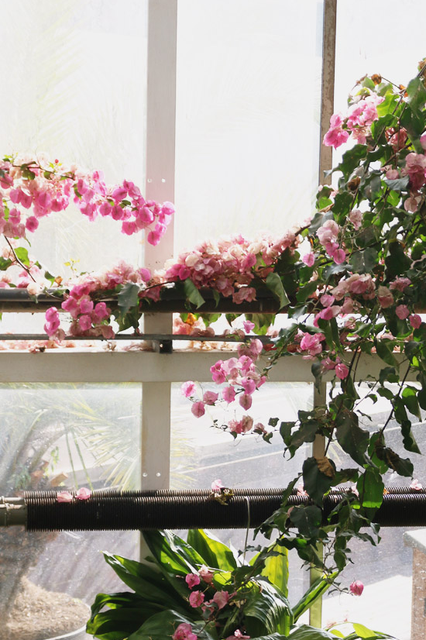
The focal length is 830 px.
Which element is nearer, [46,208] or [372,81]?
[372,81]

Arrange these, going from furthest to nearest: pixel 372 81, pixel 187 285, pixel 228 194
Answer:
pixel 228 194, pixel 187 285, pixel 372 81

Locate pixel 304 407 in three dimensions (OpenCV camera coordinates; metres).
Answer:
(0.33, 0.31, 2.95)

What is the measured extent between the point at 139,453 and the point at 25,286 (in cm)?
70

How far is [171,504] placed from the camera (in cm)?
255

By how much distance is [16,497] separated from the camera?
2.71 metres

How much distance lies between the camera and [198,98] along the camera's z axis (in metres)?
2.82

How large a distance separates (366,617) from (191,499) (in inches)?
34.0

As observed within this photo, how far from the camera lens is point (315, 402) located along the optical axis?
293 cm

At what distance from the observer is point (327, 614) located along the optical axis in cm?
288

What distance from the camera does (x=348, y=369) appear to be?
1.65 metres

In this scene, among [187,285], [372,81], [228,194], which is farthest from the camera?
[228,194]

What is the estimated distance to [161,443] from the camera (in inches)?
109

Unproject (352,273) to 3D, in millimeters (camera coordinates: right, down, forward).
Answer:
(288, -96, 1707)

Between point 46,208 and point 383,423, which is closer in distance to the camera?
point 46,208

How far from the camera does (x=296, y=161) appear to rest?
9.57 feet

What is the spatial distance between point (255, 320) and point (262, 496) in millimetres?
558

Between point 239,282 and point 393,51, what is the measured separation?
112 cm

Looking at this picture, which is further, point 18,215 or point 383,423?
point 383,423

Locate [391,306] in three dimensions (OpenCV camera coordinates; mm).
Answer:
(358, -27, 1657)

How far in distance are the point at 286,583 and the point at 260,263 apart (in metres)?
1.03

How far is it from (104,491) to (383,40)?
183 centimetres

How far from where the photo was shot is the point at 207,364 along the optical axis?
274 cm
